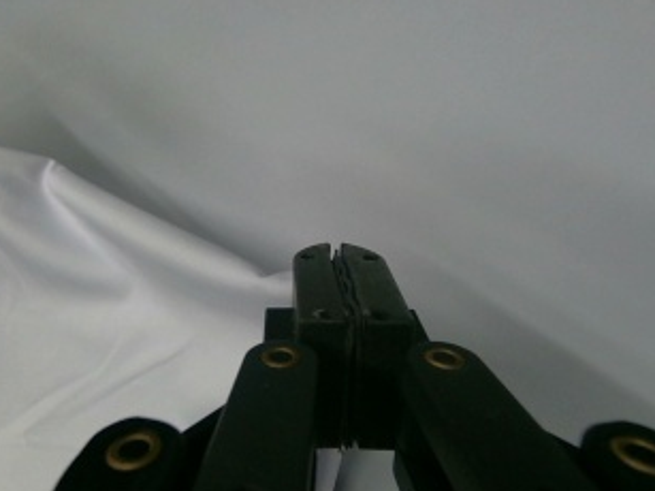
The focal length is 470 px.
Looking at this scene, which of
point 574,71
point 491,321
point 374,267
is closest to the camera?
point 374,267

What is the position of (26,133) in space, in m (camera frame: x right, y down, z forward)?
(-0.187, -0.070, 0.272)

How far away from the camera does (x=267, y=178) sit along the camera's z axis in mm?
199

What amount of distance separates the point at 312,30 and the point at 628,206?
6.75 inches

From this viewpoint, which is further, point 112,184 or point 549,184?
point 112,184

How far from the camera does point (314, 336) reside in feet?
0.255

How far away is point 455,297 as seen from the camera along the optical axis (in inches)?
6.01

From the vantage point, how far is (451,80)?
0.205m

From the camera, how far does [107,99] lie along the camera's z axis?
0.874 ft

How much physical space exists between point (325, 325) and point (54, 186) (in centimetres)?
13.4

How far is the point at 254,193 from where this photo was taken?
0.643 feet

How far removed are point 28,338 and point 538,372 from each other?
176mm

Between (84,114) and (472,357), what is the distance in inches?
10.73

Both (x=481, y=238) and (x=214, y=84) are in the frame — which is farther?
(x=214, y=84)

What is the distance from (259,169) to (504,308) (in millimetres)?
113

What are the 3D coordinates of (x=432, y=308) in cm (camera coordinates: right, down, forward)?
(3.3, 2.0, 15.3)

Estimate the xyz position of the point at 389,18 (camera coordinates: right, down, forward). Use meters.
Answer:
(0.031, -0.115, 0.238)

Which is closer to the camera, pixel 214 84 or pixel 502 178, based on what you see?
pixel 502 178

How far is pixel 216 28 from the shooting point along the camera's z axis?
273 mm

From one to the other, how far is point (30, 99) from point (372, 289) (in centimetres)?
30.8

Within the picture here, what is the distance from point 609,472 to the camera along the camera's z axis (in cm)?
5.5

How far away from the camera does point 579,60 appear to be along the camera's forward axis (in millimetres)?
193

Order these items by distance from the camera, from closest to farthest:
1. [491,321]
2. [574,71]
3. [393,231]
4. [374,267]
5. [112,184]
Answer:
1. [374,267]
2. [491,321]
3. [393,231]
4. [574,71]
5. [112,184]
